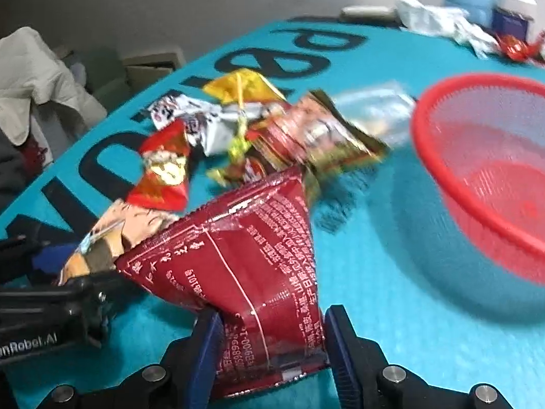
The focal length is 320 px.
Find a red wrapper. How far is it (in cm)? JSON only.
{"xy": [242, 256], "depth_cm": 12.0}
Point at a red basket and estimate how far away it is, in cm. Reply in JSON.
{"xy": [536, 177], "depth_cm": 17.6}
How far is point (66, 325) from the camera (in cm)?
10.5
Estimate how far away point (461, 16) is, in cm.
32.5
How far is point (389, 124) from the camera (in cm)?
19.9
